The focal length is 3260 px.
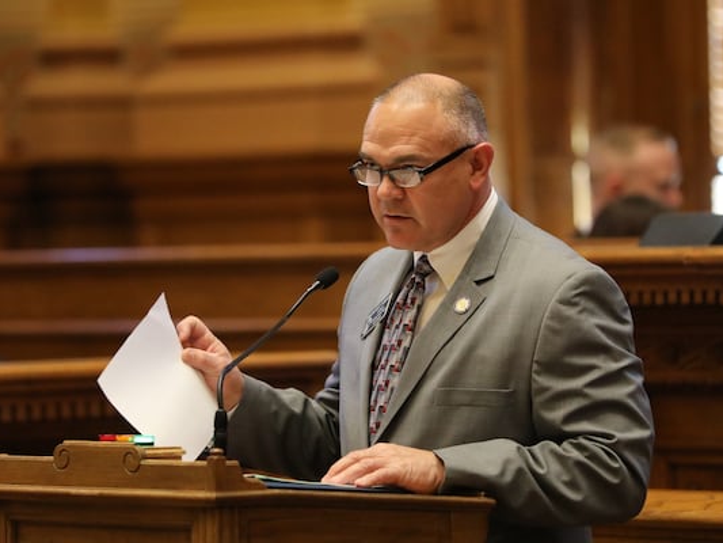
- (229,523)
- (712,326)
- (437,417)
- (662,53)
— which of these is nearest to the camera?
(229,523)

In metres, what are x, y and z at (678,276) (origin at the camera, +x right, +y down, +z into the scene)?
(0.76, 0.01, 7.82)

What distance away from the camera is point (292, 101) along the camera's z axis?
15.7 metres

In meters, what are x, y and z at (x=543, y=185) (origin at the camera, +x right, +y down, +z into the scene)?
(1.23, -0.58, 21.97)

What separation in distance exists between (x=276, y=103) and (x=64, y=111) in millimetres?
1370

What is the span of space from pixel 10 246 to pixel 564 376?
11.1m

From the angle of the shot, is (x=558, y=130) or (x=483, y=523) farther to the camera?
(x=558, y=130)

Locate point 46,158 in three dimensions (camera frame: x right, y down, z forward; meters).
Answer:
(-1.59, -0.57, 16.44)

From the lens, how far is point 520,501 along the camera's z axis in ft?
18.2

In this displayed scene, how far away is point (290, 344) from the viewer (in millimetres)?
13008

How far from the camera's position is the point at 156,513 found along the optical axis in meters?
5.18

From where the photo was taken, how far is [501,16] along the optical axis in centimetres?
1639

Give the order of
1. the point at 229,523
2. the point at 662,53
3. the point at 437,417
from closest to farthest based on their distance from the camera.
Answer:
the point at 229,523, the point at 437,417, the point at 662,53

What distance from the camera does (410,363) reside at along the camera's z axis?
604 cm

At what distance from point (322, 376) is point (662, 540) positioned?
2.67m

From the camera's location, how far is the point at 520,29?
55.3 feet

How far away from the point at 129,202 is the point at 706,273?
8.88m

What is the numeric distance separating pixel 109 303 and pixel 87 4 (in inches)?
121

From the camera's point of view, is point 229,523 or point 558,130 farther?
point 558,130

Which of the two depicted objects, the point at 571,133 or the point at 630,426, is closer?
the point at 630,426

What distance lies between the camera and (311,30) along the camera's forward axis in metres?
15.6

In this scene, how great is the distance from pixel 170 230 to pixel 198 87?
0.74m

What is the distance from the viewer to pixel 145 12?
16.3m
